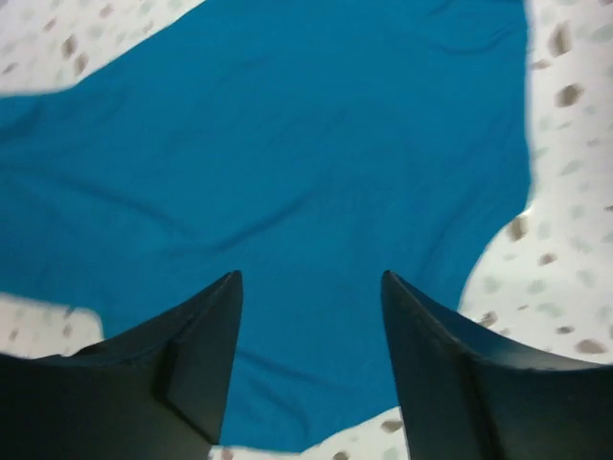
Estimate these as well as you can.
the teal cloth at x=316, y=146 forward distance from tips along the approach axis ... 19 cm.
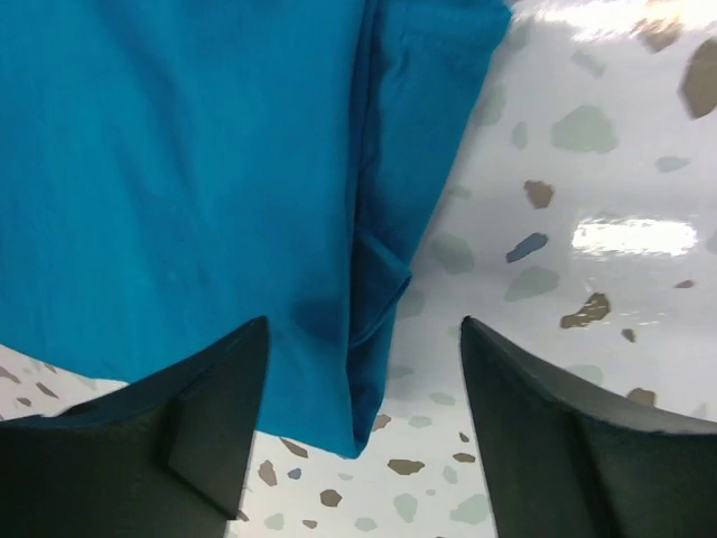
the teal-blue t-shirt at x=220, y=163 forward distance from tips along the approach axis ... 5 cm.
